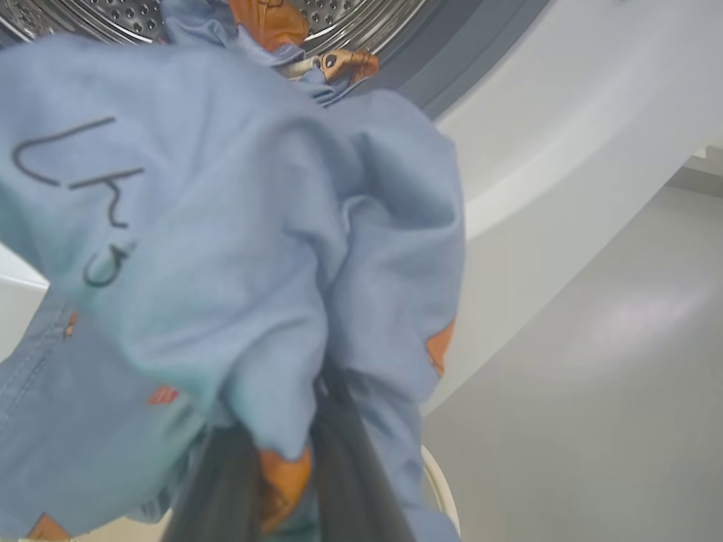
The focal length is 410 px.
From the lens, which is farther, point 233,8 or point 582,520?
point 582,520

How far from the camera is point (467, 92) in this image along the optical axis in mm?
238

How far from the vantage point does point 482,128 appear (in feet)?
0.826

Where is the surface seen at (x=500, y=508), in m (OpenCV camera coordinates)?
(0.162, 0.278, 0.483)

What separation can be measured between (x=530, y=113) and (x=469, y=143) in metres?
0.034

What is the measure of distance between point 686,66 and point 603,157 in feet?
0.180

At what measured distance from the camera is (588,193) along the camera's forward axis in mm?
282

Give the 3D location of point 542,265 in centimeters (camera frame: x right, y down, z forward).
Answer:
(13.5, -0.3, 33.3)

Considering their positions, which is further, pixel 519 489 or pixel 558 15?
pixel 519 489

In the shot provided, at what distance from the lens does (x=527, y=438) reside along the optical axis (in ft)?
1.857

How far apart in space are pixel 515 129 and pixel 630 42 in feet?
0.207

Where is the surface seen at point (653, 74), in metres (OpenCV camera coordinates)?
(0.147, -0.099, 0.231)

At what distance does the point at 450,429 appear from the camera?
527 millimetres

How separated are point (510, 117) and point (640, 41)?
66mm

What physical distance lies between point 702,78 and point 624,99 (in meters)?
0.037

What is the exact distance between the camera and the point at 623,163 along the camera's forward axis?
0.881 ft

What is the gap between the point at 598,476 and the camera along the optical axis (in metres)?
0.570

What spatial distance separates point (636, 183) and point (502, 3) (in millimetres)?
146

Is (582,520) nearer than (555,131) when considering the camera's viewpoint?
No

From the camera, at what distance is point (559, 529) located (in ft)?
1.626

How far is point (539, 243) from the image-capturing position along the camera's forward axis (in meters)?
0.313
